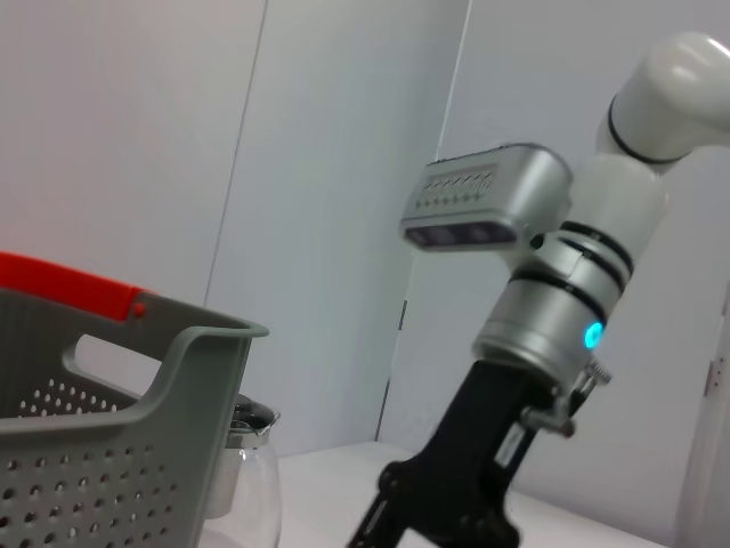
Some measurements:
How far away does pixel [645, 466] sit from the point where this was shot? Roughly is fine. 85 centimeters.
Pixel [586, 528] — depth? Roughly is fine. 81 centimeters.
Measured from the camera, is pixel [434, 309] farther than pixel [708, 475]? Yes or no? Yes.
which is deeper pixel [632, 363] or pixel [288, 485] Pixel [632, 363].
